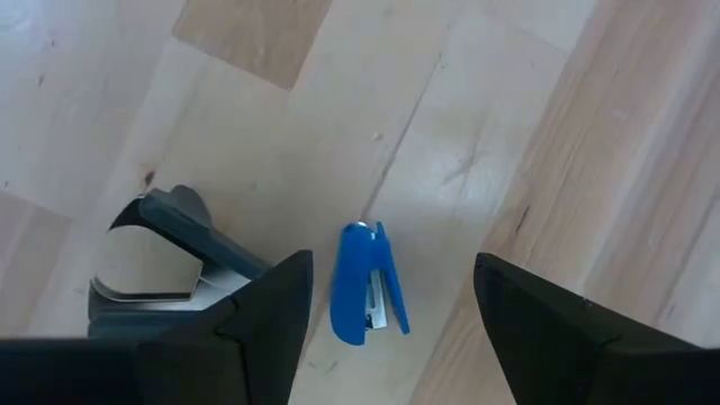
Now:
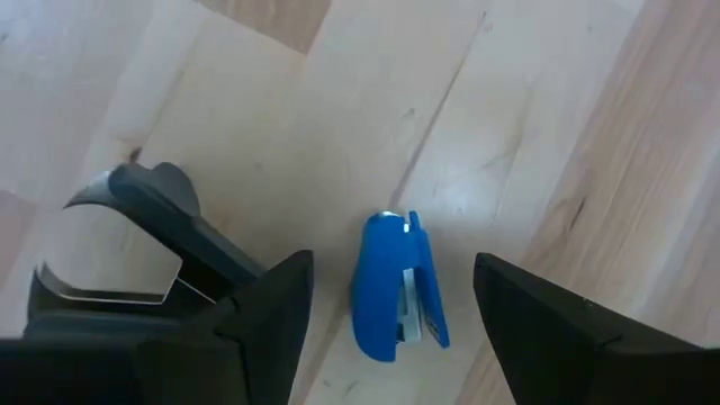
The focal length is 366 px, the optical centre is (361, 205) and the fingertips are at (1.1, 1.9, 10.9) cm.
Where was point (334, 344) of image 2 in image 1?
[317, 332]
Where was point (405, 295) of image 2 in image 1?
[372, 291]
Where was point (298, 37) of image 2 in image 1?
[283, 77]
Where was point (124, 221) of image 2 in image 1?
[155, 236]
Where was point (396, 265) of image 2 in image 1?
[365, 266]
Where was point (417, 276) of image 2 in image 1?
[382, 275]
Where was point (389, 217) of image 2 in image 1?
[360, 227]
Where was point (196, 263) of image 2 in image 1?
[214, 265]
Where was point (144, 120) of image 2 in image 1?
[157, 149]
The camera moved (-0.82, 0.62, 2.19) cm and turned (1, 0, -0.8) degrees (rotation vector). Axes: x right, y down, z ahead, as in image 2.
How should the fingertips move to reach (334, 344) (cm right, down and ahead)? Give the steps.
Same point in image 1: (317, 332)
Lens distortion: small
Corrected for the turn = (317, 332) rotated by (-1, 0, 0.8) degrees = (315, 339)
Disparity in x = 315 - 334 = -19 px
Pixels from centre = 315 - 361 = -46 px
Depth = (focal length × move right - pixels from centre × move ahead) / disparity = (366 × (-0.82) - (-46) × 2.19) / (-19) = (-300.12 - (-100.74)) / (-19) = -199.38 / (-19) = 10.5 cm
Right of the camera = (x - centre x) × depth / focal length = (334 - 361) × 10.5 / 366 = -0.8 cm
Down from the camera = (y - centre y) × depth / focal length = (344 - 205) × 10.5 / 366 = 4.0 cm
Offset = (right, down, depth) - fingertips = (-0.8, 4.0, 10.5) - (1.1, 1.9, 10.9) = (-1.9, 2.1, -0.4) cm
Between the fingers? no
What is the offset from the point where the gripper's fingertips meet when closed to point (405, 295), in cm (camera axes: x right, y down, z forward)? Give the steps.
Same point in image 1: (372, 291)
Lens distortion: small
Corrected for the turn = (372, 291) rotated by (-1, 0, 0.8) degrees = (371, 298)
Disparity in x = 371 - 405 = -34 px
Pixels from centre = 371 - 361 = 10 px
Depth = (focal length × move right - pixels from centre × move ahead) / disparity = (366 × (-0.82) - 10 × 2.19) / (-34) = (-300.12 - 21.9) / (-34) = -322.02 / (-34) = 9.5 cm
Right of the camera = (x - centre x) × depth / focal length = (405 - 361) × 9.5 / 366 = 1.1 cm
Down from the camera = (y - centre y) × depth / focal length = (295 - 205) × 9.5 / 366 = 2.3 cm
Offset = (right, down, depth) - fingertips = (1.1, 2.3, 9.5) - (1.1, 1.9, 10.9) = (0.0, 0.4, -1.4) cm
Between the fingers? yes
